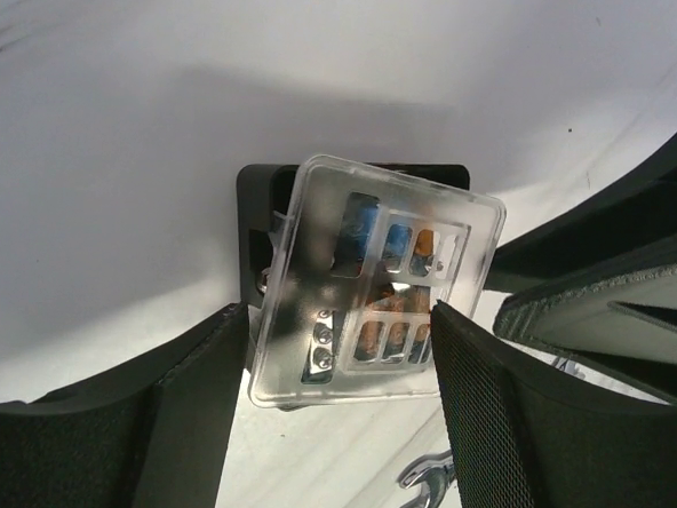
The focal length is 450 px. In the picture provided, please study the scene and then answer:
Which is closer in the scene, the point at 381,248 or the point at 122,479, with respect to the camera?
the point at 122,479

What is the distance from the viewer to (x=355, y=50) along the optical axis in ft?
0.59

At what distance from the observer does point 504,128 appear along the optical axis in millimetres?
233

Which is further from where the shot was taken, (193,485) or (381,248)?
(381,248)

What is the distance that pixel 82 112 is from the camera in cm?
13.5

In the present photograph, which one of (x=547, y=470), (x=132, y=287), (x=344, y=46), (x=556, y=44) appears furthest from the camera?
(x=556, y=44)

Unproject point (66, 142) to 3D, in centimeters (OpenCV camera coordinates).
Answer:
(-8.2, -3.4, 13.5)

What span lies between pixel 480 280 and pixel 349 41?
10.8 centimetres

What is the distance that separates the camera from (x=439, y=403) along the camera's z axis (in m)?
0.25

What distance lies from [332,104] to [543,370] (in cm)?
13.0

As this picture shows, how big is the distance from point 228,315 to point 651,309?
130mm

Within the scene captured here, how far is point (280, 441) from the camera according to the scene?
7.79 inches

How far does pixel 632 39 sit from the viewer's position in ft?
0.91

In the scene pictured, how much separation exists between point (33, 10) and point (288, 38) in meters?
0.08

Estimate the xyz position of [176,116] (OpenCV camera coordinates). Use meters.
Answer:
(-0.054, -0.046, 0.149)

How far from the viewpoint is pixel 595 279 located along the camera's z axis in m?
0.14

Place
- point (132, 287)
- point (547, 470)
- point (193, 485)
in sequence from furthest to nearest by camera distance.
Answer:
point (132, 287) > point (193, 485) > point (547, 470)

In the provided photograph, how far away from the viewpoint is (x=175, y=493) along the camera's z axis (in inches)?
3.41

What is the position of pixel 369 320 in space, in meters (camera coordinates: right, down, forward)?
(0.011, 0.024, 0.159)

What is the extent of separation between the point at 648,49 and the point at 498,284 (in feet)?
0.75

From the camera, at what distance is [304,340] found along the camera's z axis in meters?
0.15

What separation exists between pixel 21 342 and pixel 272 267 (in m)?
0.08
